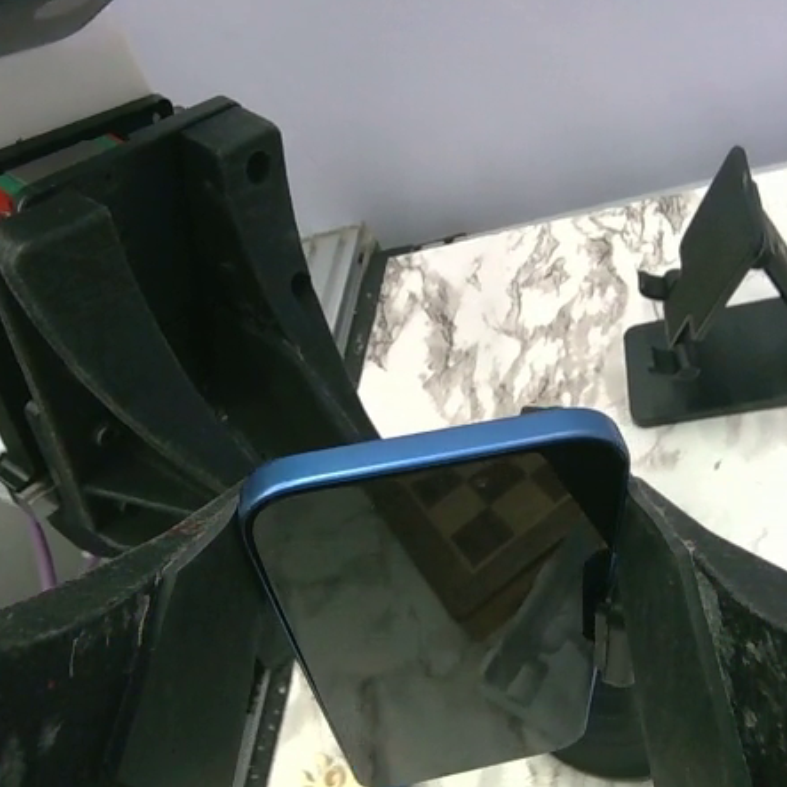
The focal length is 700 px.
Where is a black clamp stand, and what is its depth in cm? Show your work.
Location: (713, 359)
Opposite edges: (708, 190), (742, 411)
Size in the image = √((742 - 708)² + (411 - 190)²) = 224 px
Real size ≈ 11.8 cm
Distance = focal length · real size / size in the image = 700 · 11.8 / 224 = 36.9 cm
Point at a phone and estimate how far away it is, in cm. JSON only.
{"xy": [421, 560], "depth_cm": 13.1}
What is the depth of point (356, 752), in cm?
17.7
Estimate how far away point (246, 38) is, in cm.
47.4
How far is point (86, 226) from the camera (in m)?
0.129
